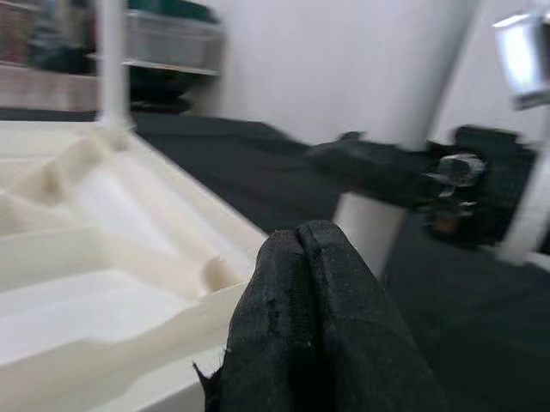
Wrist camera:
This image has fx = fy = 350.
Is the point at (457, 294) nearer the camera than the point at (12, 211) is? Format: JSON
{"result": false}
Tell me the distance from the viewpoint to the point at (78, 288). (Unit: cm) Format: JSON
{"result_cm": 24.5}
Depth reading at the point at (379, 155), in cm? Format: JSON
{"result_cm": 17.7}
